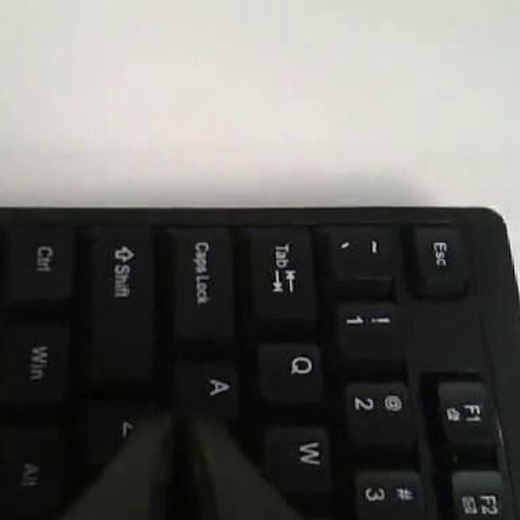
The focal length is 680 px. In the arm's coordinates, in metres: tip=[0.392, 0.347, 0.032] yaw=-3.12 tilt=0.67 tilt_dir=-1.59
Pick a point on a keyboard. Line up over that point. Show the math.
Keyboard: at (353, 338)
Going straight down, the gripper lands at: (166, 500)
Offset right in the image ~ 0.041 m
Offset up in the image ~ 0.035 m
Image right, in the arm's axes = (cos(yaw), sin(yaw)) = (cos(-3.12), sin(-3.12)) = (-1.000, -0.022)
Image up, in the arm's axes = (-sin(yaw), cos(yaw)) = (0.022, -1.000)
Move = offset right * image right + offset up * image up = 0.041 * (-1.000, -0.022) + 0.035 * (0.022, -1.000) = (-0.040, -0.036) m
New position = tip + move = (0.392, 0.347) + (-0.040, -0.036) = (0.352, 0.311) m
Distance to move = sqrt((-0.040)**2 + (-0.036)**2) = 0.054 m
Lined up before moving (within 0.02 m)? 0.054 >= 0.02, so no
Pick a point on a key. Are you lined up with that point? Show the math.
Key: at (123, 300)
Going straight down, the gripper lands at: (166, 500)
Offset right in the image ~ -0.012 m
Offset up in the image ~ 0.043 m
Image right, in the arm's axes = (cos(yaw), sin(yaw)) = (cos(-3.12), sin(-3.12)) = (-1.000, -0.022)
Image up, in the arm's axes = (-sin(yaw), cos(yaw)) = (0.022, -1.000)
Move = offset right * image right + offset up * image up = -0.012 * (-1.000, -0.022) + 0.043 * (0.022, -1.000) = (0.013, -0.043) m
New position = tip + move = (0.392, 0.347) + (0.013, -0.043) = (0.405, 0.304) m
Distance to move = sqrt(0.013**2 + (-0.043)**2) = 0.045 m
Lined up (within 0.02 m)? 0.045 >= 0.02, so no
